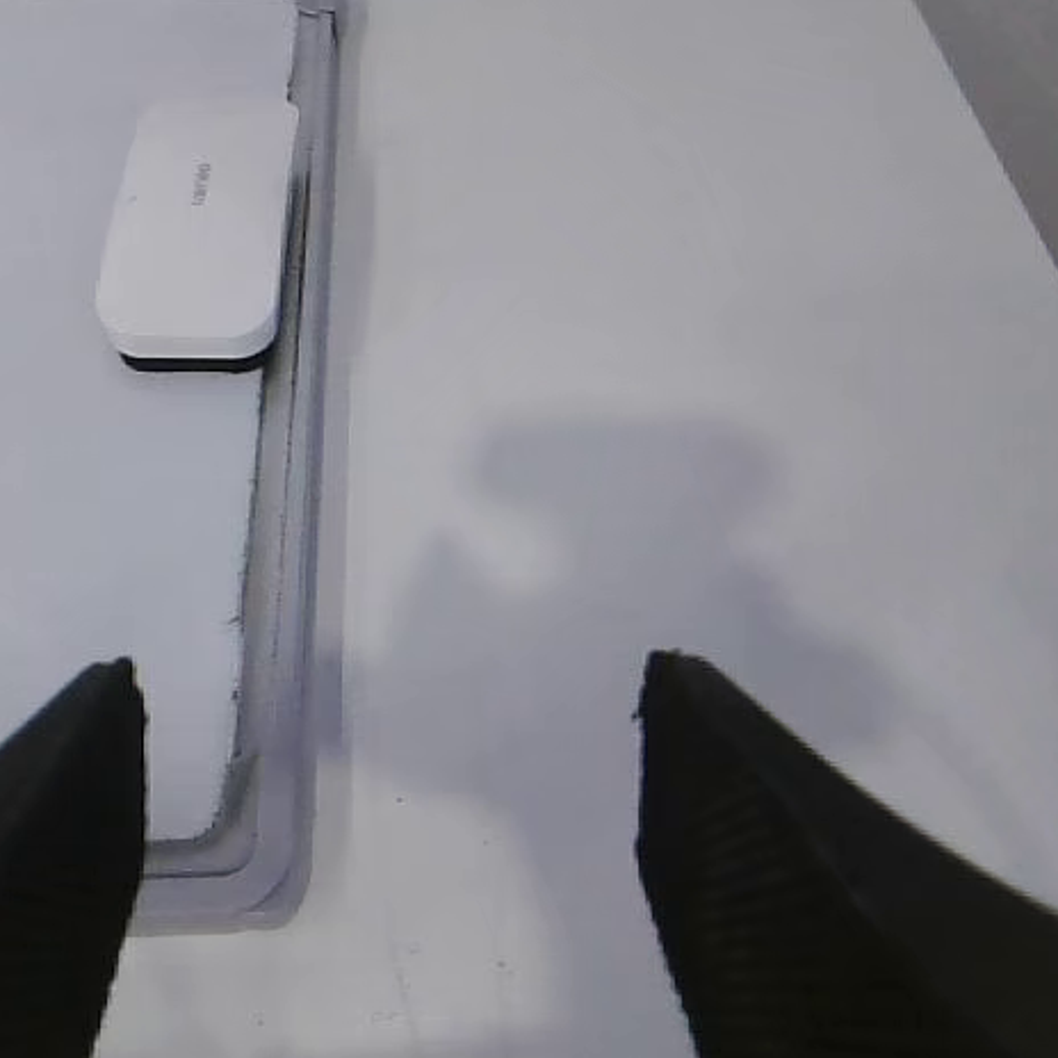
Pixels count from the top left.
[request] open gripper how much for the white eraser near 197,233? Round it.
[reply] Maybe 6 cm.
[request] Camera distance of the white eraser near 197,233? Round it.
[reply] I'd say 40 cm.
